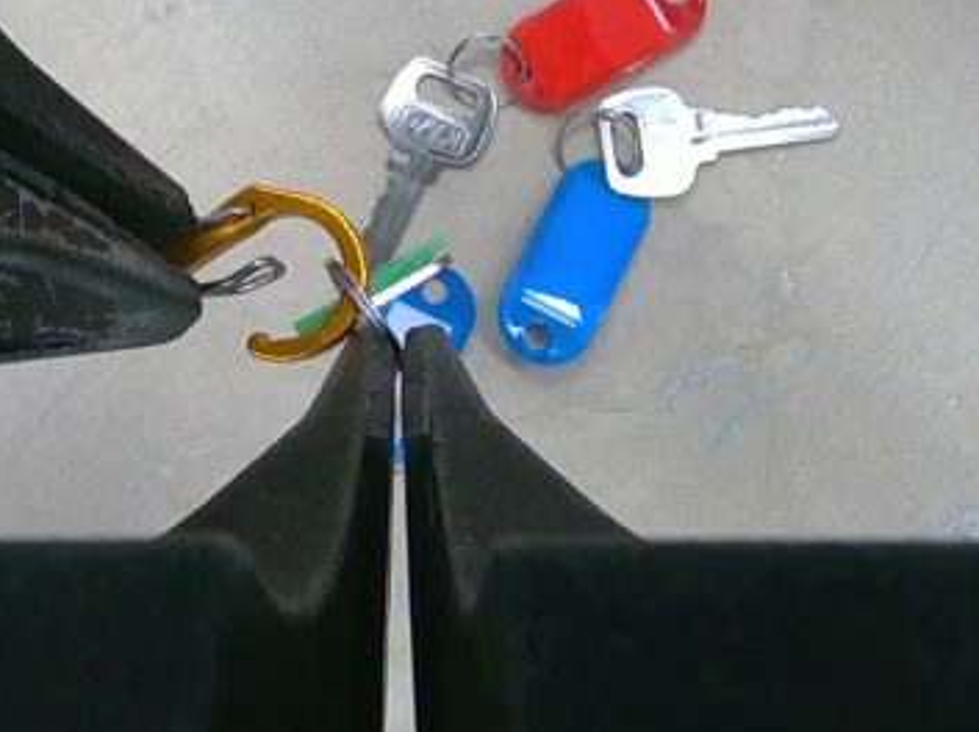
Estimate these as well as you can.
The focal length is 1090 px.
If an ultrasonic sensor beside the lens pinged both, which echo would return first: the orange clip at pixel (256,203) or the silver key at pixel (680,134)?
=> the orange clip
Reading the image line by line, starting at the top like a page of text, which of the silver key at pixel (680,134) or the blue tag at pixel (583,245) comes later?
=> the blue tag
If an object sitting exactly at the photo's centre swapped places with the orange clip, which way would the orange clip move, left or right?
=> right
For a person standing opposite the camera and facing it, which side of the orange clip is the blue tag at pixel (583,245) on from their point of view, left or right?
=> left
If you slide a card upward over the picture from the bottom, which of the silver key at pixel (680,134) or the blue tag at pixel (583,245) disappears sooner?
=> the blue tag
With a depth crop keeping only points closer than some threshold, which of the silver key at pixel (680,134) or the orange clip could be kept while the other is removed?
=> the orange clip
